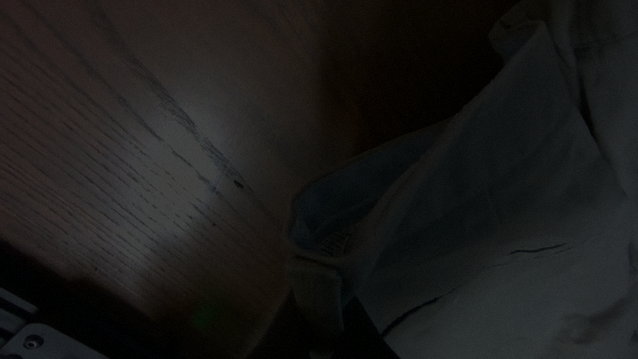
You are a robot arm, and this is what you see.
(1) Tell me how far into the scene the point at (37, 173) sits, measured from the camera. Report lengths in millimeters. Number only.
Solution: 177
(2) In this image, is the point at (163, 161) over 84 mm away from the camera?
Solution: yep
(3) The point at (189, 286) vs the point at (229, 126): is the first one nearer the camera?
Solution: nope
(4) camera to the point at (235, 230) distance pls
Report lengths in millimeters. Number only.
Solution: 202
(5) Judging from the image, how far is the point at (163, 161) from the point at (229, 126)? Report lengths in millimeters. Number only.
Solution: 43
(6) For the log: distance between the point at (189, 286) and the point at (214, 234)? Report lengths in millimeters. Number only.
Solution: 45
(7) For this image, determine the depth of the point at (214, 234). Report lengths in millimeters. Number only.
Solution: 202
